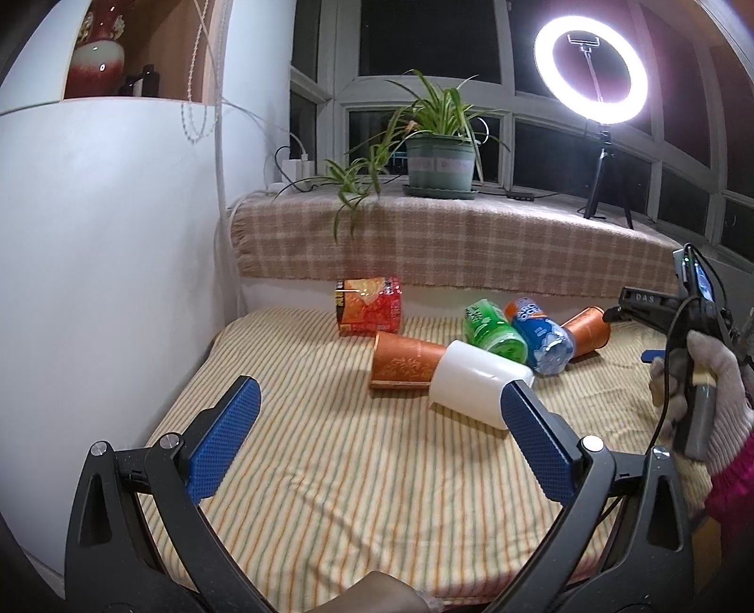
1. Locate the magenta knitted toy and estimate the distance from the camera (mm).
I can't answer that: there isn't a magenta knitted toy in the photo.
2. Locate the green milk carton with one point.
I don't see any green milk carton in this image.
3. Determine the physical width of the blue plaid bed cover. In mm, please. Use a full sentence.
I can't tell, because I don't see any blue plaid bed cover.
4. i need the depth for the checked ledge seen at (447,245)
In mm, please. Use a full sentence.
As far as I can tell, the checked ledge seen at (447,245) is 435 mm from the camera.
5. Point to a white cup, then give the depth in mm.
(476,384), 261 mm
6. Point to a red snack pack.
(370,306)
